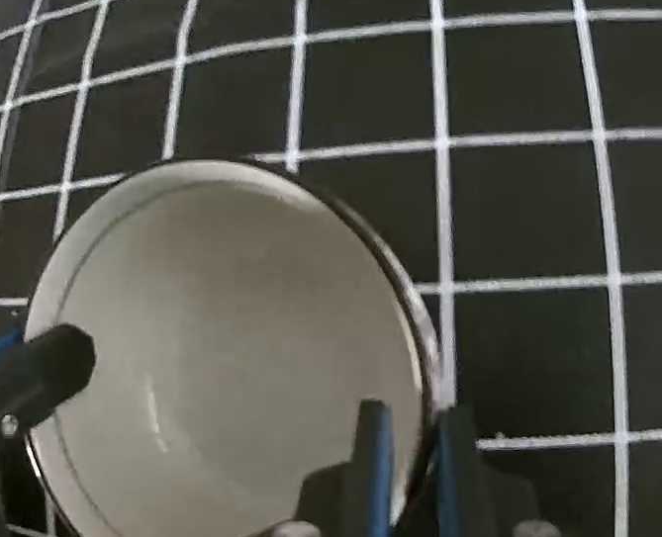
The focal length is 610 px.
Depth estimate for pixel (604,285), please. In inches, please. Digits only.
6.7
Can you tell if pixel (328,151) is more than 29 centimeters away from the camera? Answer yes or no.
No.
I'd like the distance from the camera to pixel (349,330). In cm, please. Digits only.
13.9
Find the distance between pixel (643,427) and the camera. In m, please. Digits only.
0.159
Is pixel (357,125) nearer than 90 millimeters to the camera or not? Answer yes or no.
No.
